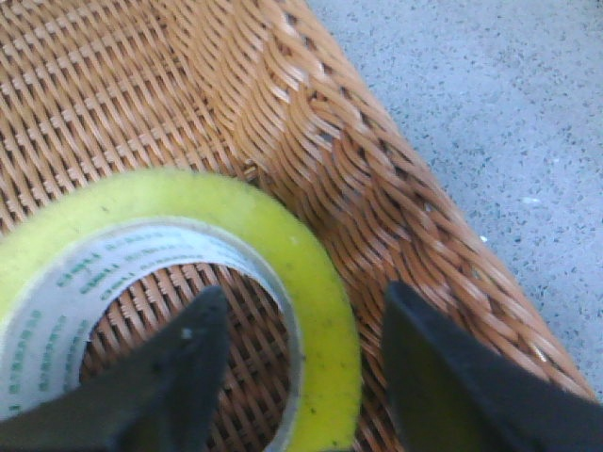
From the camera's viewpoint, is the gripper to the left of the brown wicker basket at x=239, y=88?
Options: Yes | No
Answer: No
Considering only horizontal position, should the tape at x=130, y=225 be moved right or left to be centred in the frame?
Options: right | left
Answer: right
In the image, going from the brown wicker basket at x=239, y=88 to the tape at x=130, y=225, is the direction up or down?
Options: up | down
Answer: down
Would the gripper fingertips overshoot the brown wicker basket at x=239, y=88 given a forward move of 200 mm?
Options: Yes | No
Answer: Yes
